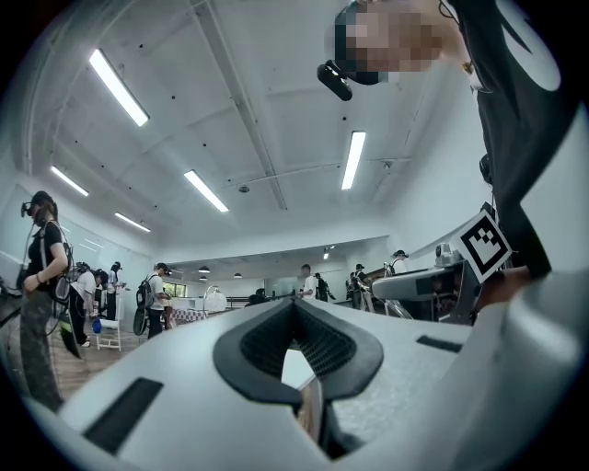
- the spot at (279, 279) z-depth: 5.37m
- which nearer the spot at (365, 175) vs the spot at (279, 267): The spot at (365, 175)
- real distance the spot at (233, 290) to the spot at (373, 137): 6.81m
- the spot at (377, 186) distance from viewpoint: 3.02m
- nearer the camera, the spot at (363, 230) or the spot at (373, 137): The spot at (373, 137)
